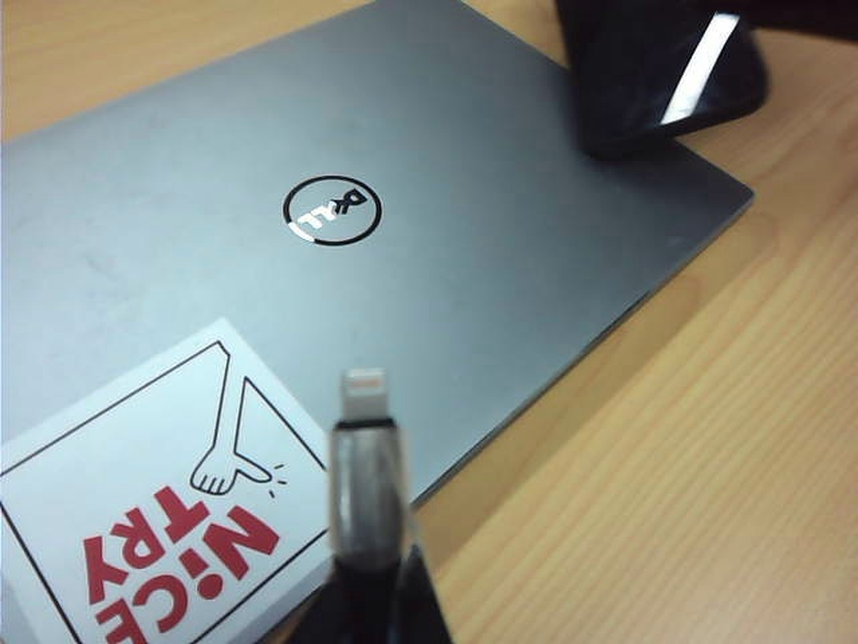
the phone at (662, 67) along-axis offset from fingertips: 0.239 m
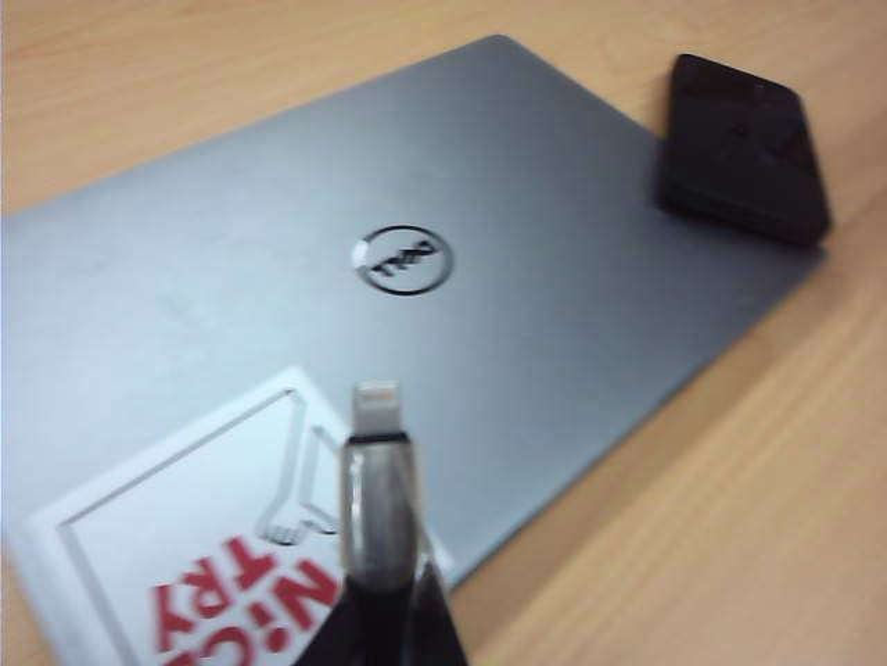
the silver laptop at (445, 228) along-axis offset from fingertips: 0.201 m
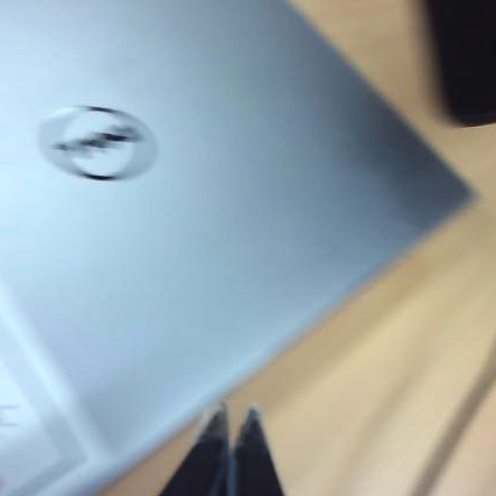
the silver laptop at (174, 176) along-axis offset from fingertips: 0.146 m
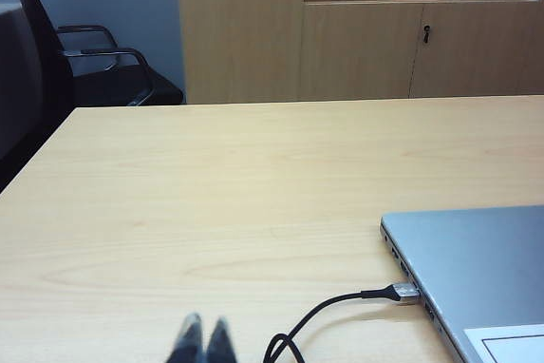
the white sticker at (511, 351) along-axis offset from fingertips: 0.107 m
